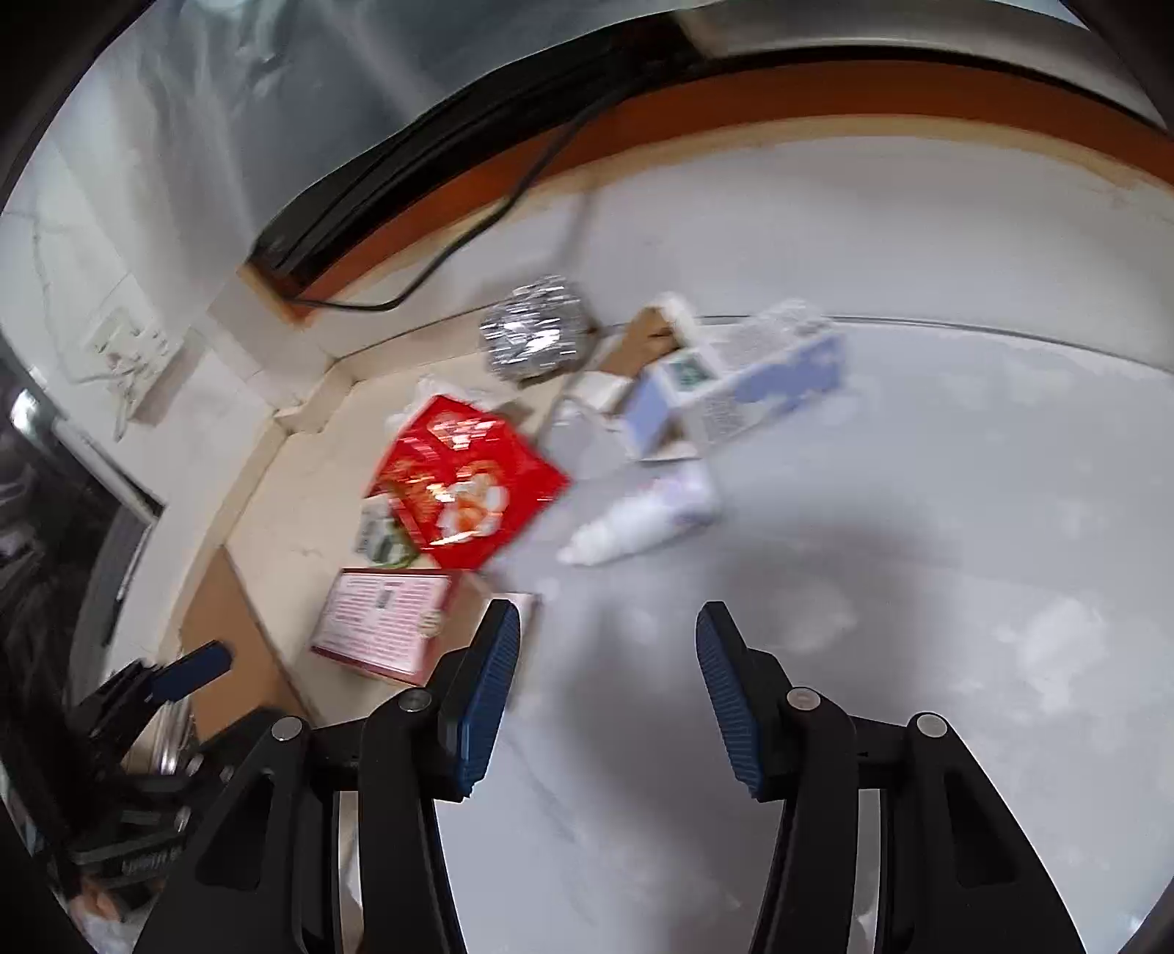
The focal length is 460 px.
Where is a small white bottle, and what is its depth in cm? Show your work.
Position in the image: (646, 514)
Edges: (623, 495), (651, 550)
Span in the image = sqrt((651 - 623)^2 + (550 - 495)^2) = 62 px
Actual span: about 2.9 cm
Depth = focal length * actual span / span in the image = 460 * 2.9 / 62 = 21.5 cm
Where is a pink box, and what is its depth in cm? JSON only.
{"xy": [382, 617], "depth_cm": 22.3}
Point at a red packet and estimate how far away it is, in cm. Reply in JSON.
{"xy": [463, 485], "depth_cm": 24.8}
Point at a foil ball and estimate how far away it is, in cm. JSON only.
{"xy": [536, 338], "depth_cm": 31.9}
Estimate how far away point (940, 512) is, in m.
0.156
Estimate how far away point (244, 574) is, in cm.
41.7
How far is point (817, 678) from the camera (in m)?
0.149
